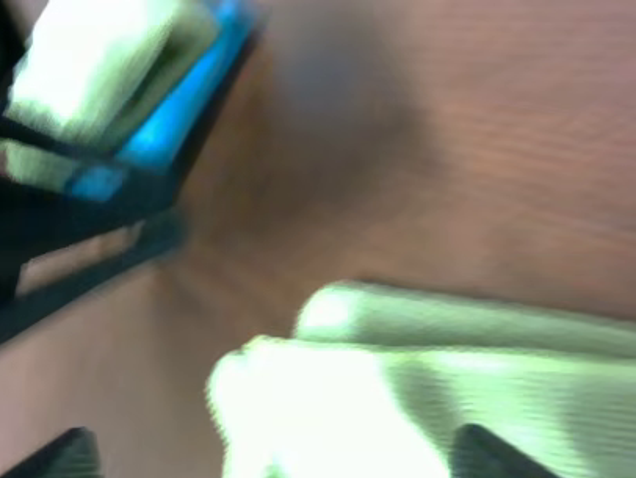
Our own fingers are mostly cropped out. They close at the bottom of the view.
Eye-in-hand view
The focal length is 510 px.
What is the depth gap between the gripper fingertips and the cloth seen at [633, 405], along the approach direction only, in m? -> 0.052 m
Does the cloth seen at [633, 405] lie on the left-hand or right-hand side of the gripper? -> Right
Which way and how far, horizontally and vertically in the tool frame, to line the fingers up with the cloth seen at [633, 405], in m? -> Right: 0.110 m, down: 0.026 m
